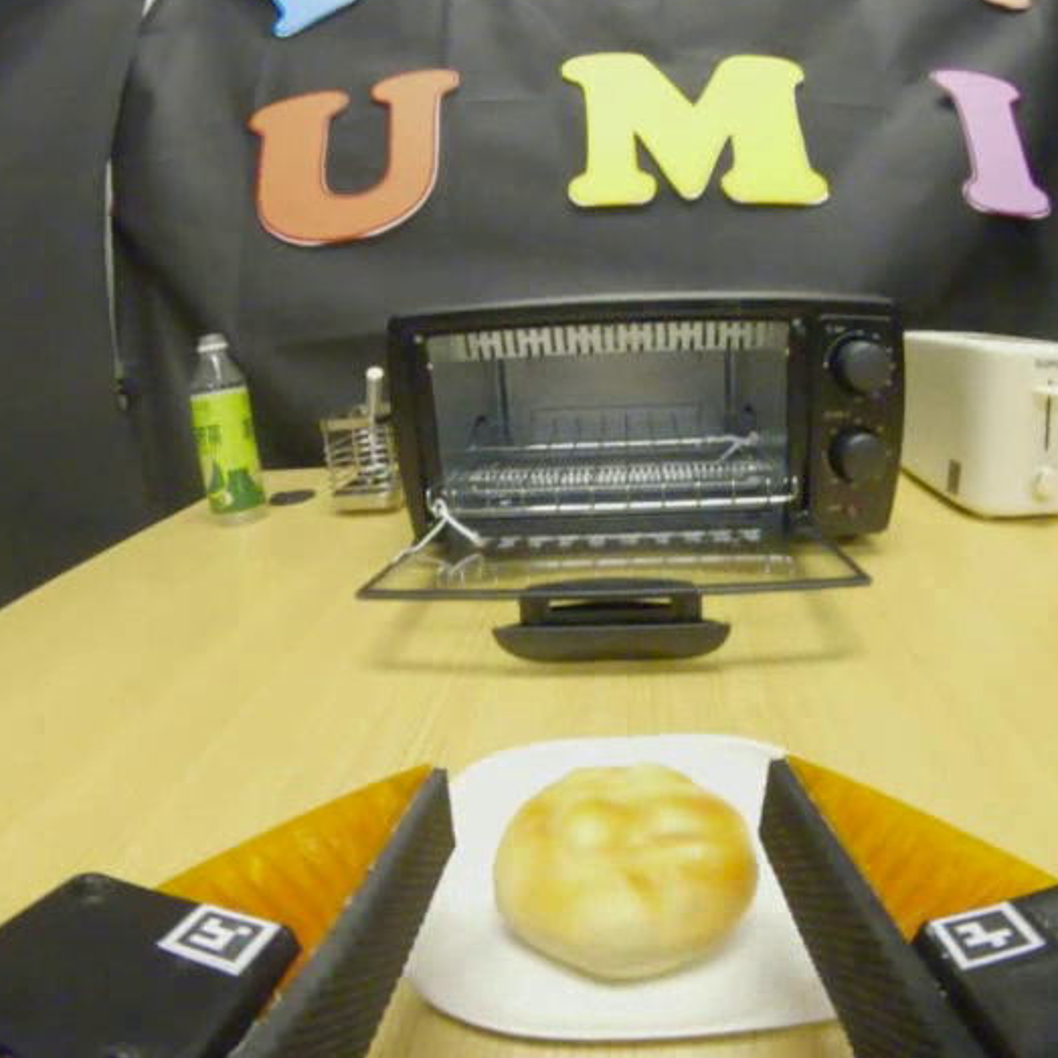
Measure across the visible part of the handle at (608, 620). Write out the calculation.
Physical size ≈ 9.3 cm
Endpoints: (518, 620), (715, 620)
Apparent size = 715 − 518 = 197 px
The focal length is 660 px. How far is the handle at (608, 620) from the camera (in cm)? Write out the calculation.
Distance from the camera = focal length × physical size ÷ apparent size = 660 × 9.3 ÷ 197 = 31.2 cm
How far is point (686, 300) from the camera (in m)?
0.376
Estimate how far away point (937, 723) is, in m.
0.248
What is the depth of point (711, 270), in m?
0.756
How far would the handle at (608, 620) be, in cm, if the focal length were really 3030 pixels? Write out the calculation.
Distance from the camera = focal length × physical size ÷ apparent size = 3030 × 9.3 ÷ 197 = 143.0 cm
